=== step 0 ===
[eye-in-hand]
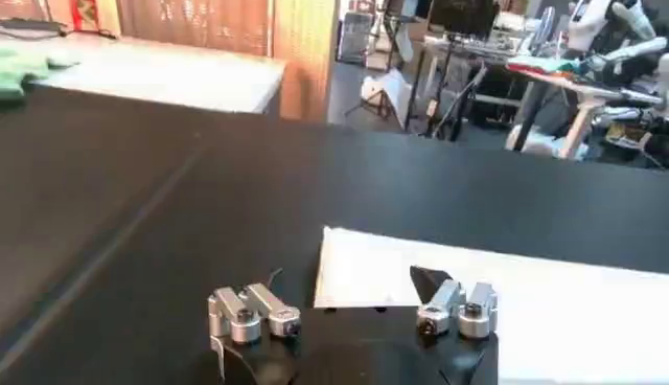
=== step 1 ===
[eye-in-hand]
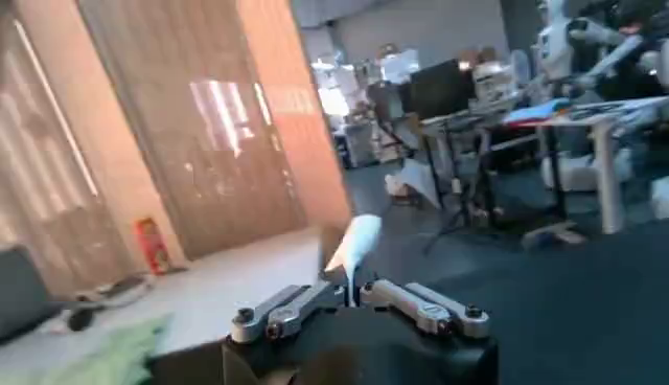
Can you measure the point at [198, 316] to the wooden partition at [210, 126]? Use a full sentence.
Going straight from the point at [198, 316] to the wooden partition at [210, 126] covers 30.6 inches.

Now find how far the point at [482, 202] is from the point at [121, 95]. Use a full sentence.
The point at [482, 202] lies at a distance from the point at [121, 95] of about 96.9 inches.

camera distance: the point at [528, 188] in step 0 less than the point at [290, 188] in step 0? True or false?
False.

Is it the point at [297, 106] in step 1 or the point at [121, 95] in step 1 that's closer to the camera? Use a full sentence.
Of the point at [297, 106] in step 1 and the point at [121, 95] in step 1, nearest the camera position is the point at [297, 106] in step 1.

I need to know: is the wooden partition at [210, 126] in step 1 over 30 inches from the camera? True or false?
True.

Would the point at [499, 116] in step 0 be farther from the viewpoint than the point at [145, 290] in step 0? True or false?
True.

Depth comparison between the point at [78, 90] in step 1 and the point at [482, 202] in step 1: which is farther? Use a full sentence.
Of the point at [78, 90] in step 1 and the point at [482, 202] in step 1, the one with the larger depth is the point at [482, 202] in step 1.

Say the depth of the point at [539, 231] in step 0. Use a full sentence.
The picture puts the point at [539, 231] in step 0 at a depth of 14.4 inches.

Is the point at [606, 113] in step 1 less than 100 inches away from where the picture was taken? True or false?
True.

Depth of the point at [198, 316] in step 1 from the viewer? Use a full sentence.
The point at [198, 316] in step 1 is at a depth of 33.6 inches.

